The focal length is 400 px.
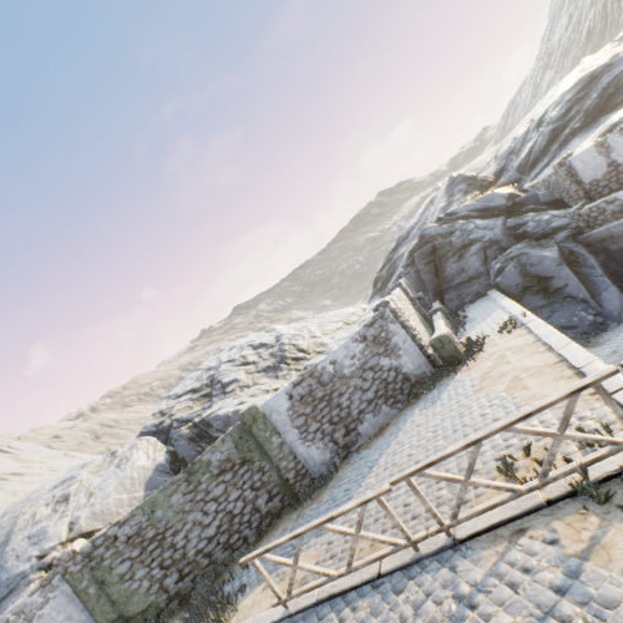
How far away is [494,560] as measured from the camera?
5288 millimetres

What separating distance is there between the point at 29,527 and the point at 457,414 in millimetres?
14679

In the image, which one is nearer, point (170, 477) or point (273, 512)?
point (273, 512)

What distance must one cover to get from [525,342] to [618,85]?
22760 millimetres

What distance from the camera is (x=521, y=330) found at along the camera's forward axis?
12.5 meters

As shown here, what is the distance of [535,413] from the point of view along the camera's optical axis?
18.1 feet

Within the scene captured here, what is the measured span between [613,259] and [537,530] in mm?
16241

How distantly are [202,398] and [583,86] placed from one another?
29993mm

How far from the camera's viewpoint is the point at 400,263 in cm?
3050

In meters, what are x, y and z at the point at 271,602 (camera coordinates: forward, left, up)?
(7.85, 0.84, -5.98)

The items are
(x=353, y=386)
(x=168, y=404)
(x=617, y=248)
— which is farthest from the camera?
(x=168, y=404)

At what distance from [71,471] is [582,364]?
63.1 ft

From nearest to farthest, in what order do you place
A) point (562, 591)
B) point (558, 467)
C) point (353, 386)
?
point (562, 591) < point (558, 467) < point (353, 386)

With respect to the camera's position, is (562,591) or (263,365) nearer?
(562,591)

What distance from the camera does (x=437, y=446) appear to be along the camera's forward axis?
9223 mm

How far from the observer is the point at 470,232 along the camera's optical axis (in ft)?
69.3

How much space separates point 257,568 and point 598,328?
53.9 feet

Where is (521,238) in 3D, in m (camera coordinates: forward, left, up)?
(19.91, -10.08, 3.44)

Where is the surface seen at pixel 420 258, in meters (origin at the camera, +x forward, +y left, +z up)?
(23.16, -6.16, 2.94)

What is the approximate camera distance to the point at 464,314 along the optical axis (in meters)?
19.8

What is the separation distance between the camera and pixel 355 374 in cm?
1327

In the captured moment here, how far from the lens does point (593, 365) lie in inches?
305

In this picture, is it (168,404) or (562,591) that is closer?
(562,591)
